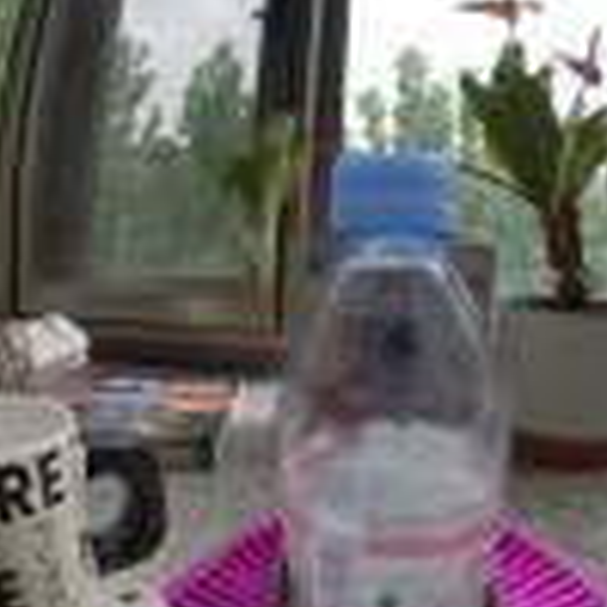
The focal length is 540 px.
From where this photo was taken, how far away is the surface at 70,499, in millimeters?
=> 179 mm
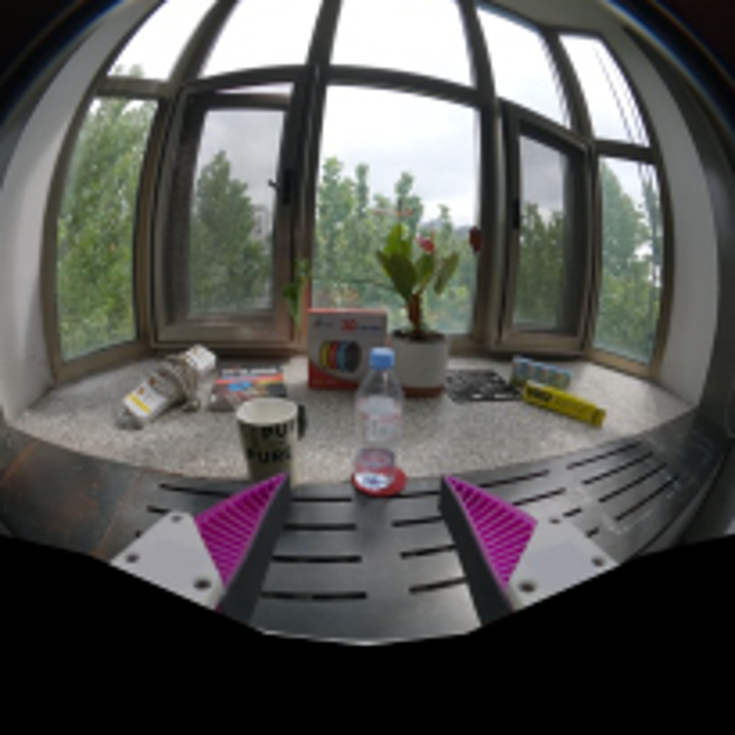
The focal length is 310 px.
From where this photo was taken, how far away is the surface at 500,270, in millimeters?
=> 1084 mm
